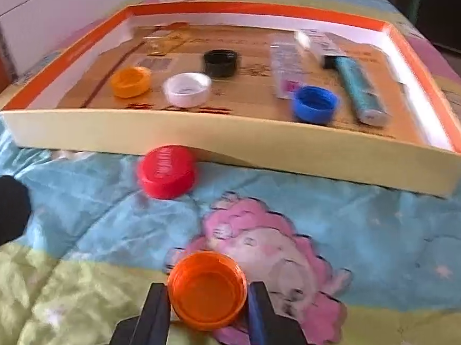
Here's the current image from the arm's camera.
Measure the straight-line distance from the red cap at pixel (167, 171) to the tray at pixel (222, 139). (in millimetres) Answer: 33 mm.
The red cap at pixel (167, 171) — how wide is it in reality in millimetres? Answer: 32 mm.
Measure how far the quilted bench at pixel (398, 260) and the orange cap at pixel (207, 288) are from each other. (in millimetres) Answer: 92 mm.
